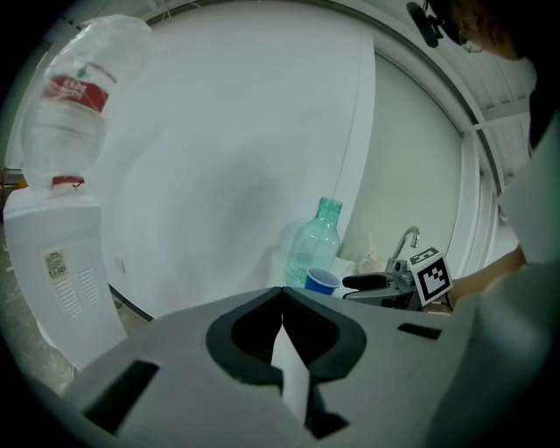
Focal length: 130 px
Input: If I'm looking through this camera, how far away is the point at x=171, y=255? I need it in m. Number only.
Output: 0.470
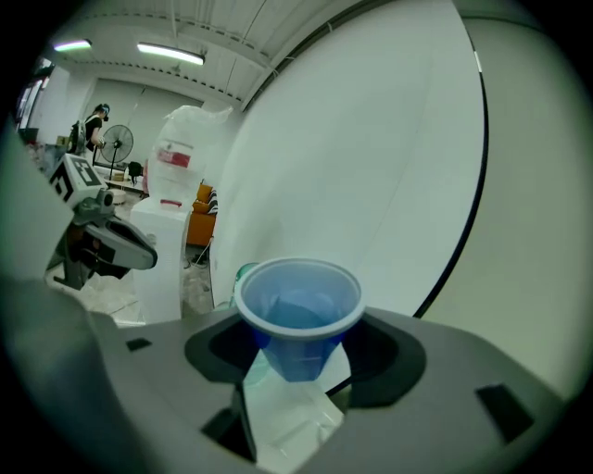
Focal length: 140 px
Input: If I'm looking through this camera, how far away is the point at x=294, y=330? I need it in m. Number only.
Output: 0.065
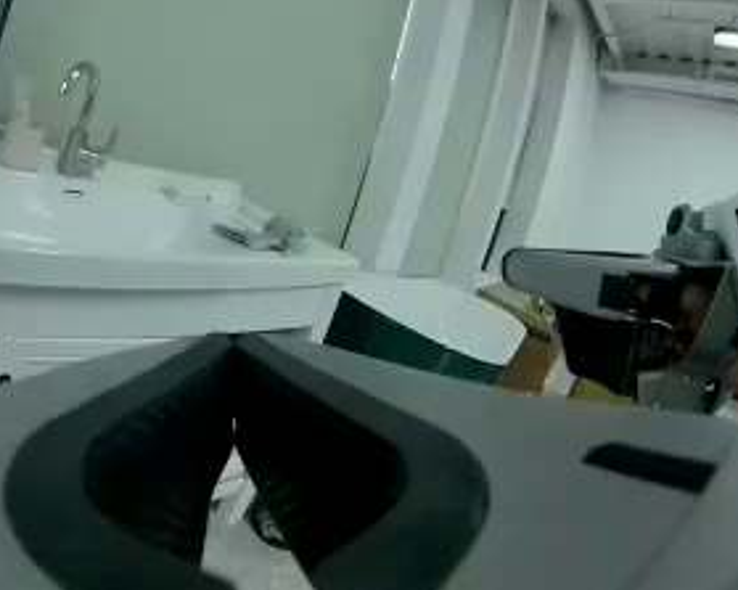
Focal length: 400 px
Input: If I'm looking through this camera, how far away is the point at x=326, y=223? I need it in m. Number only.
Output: 1.699
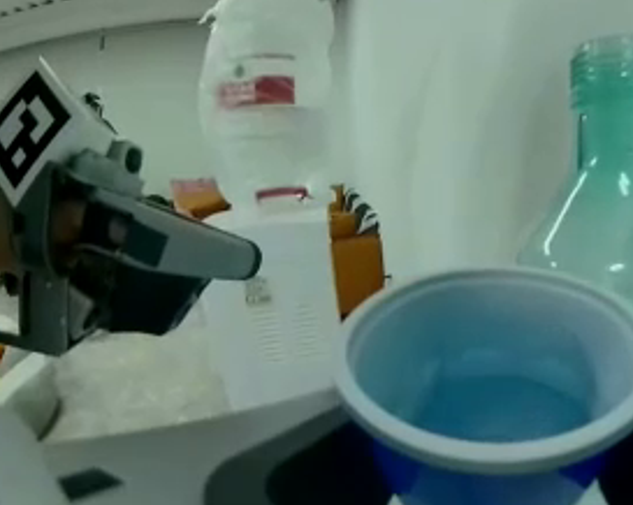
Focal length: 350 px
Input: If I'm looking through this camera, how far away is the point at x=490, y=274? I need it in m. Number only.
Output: 0.100
